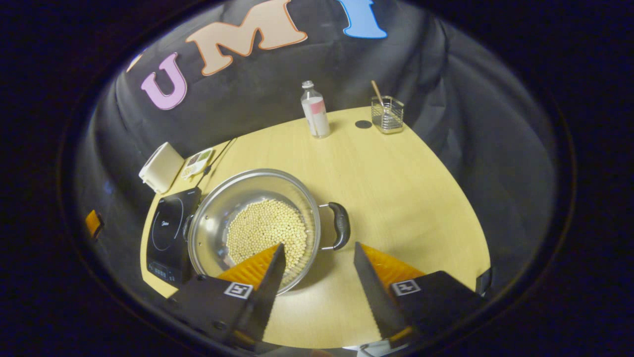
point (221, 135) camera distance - 0.58 m
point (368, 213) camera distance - 0.29 m
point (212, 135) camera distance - 0.56 m
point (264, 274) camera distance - 0.09 m
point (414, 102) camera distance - 0.54 m
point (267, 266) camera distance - 0.10 m
